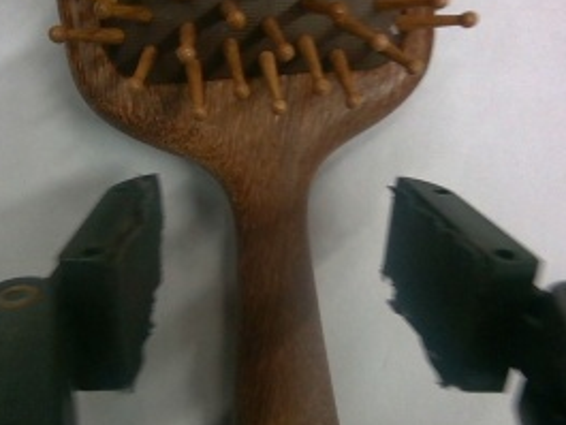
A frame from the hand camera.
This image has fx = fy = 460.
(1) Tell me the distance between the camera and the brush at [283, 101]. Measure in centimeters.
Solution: 8.3 cm
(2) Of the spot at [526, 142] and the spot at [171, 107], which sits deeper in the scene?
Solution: the spot at [526, 142]
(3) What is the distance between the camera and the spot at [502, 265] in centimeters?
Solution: 7.1 cm
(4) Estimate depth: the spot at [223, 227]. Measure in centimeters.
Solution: 11.8 cm
